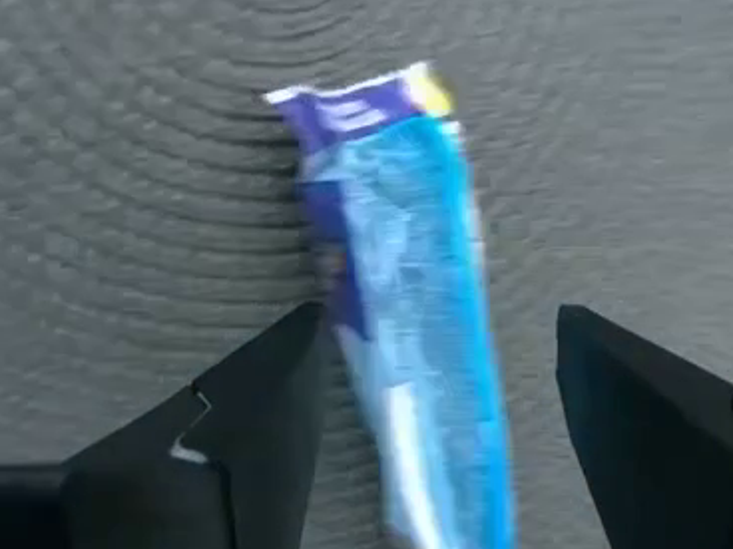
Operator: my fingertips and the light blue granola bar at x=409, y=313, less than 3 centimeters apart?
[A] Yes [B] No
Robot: [A] Yes
